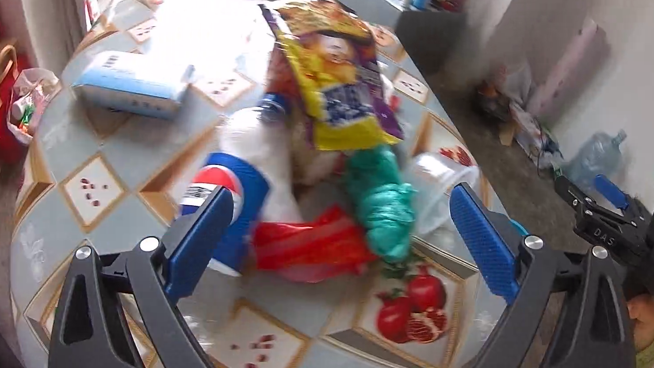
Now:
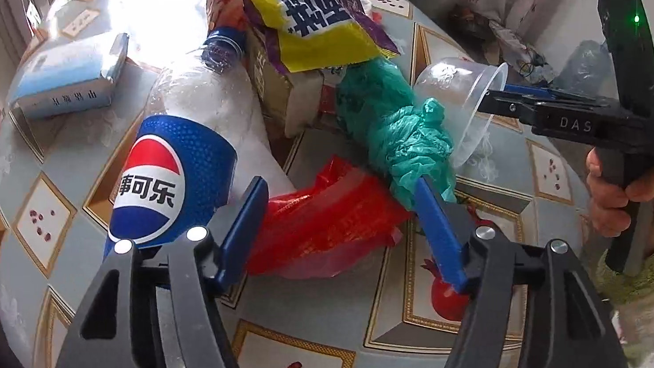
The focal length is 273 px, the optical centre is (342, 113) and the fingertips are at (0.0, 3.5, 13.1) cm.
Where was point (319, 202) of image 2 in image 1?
[315, 233]
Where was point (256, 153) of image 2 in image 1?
[281, 191]
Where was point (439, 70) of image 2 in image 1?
[426, 161]
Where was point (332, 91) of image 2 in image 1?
[343, 161]
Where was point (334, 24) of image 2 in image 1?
[355, 120]
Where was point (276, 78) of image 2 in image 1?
[307, 146]
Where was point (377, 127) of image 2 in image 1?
[367, 193]
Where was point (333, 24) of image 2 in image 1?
[355, 120]
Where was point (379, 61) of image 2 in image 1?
[382, 148]
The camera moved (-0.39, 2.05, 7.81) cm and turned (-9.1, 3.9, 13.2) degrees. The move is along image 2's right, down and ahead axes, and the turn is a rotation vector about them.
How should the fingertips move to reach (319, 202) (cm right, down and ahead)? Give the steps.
Match in image 1: (315, 233)
Lens distortion: too large to triangulate
Depth by eye ~ 13.8 cm
Right of the camera ~ -1.2 cm
Down from the camera ~ 4.7 cm
From the fingertips = (right, down, depth) - fingertips = (-1.2, 4.7, 13.8) - (0.0, 3.5, 13.1) = (-1.2, 1.2, 0.7) cm
Between the fingers? maybe
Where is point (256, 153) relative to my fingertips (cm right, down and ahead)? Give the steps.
Match in image 1: (281, 191)
Lens distortion: small
Corrected for the turn = (281, 191) rotated by (9.1, -3.9, -13.2) degrees = (278, 161)
Disparity in x = 278 - 256 = 22 px
Pixels from centre = 278 - 342 = -64 px
Depth = (focal length * move right - pixels from centre * move ahead) / disparity = (273 * (-0.39) - (-64) * 7.81) / 22 = (-106.47 - (-499.84)) / 22 = 393.37 / 22 = 17.9 cm
Right of the camera ~ -5.9 cm
Down from the camera ~ 2.7 cm
From the fingertips = (right, down, depth) - fingertips = (-5.9, 2.7, 17.9) - (0.0, 3.5, 13.1) = (-5.9, -0.8, 4.8) cm
Between the fingers? no
